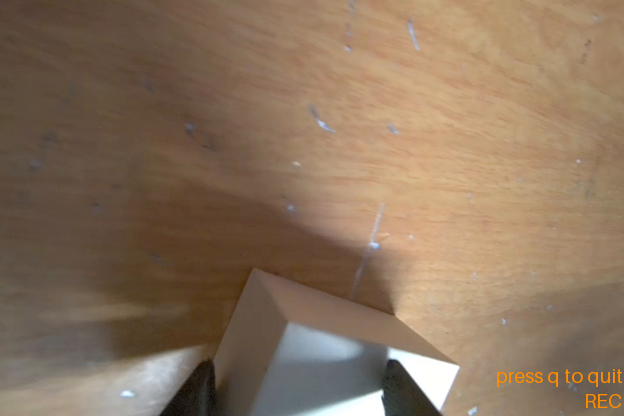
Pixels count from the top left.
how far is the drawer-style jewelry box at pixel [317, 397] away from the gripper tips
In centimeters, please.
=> 1.3 centimeters.
